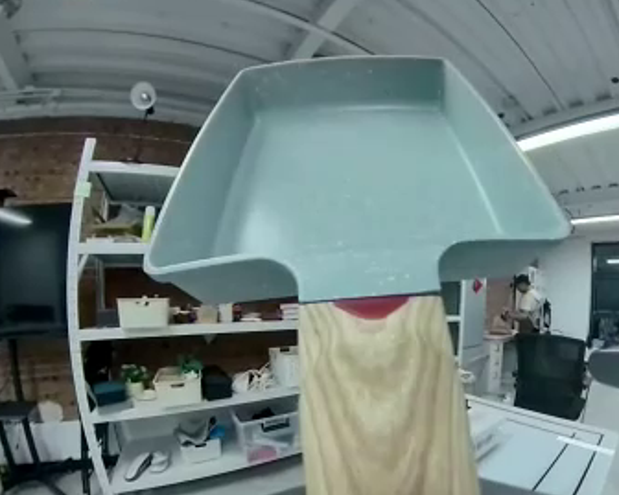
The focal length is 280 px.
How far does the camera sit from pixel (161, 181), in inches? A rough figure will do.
67 inches.
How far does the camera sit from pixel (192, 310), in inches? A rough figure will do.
65 inches.
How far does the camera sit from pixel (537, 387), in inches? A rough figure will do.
51 inches.
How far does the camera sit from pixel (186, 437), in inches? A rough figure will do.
55 inches.
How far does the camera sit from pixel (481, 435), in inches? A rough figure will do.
17 inches.
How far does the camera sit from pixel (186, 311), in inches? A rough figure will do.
65 inches.
